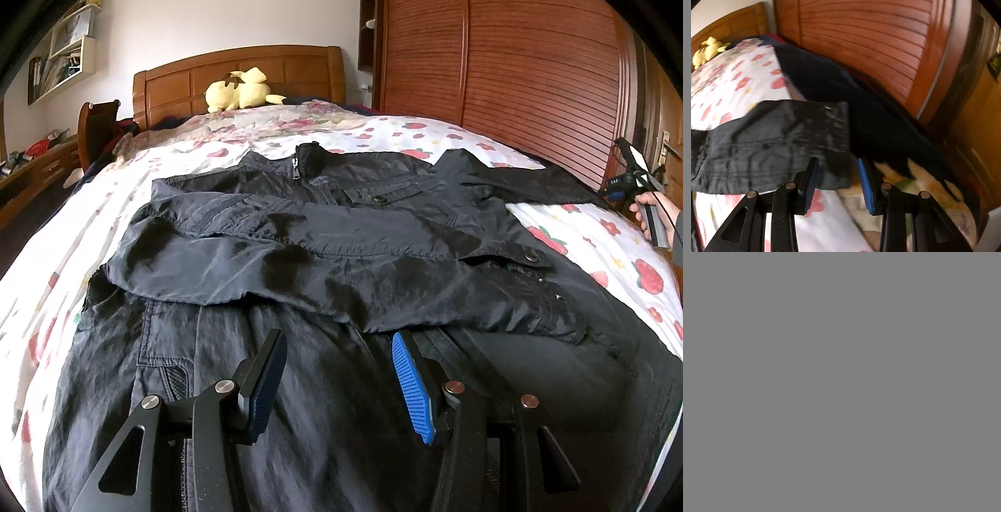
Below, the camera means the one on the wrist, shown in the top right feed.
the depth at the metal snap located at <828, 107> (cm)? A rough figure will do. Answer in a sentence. Seen from the camera, the metal snap located at <828, 107> lies at a depth of 19cm.
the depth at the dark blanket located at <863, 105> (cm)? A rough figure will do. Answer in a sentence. Seen from the camera, the dark blanket located at <863, 105> lies at a depth of 20cm.
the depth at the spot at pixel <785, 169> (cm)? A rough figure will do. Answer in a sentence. Seen from the camera, the spot at pixel <785, 169> lies at a depth of 13cm.
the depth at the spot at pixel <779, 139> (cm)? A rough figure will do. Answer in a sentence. Seen from the camera, the spot at pixel <779, 139> lies at a depth of 15cm.
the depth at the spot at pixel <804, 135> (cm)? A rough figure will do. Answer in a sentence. Seen from the camera, the spot at pixel <804, 135> lies at a depth of 16cm.
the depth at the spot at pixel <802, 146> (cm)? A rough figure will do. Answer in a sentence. Seen from the camera, the spot at pixel <802, 146> lies at a depth of 15cm.
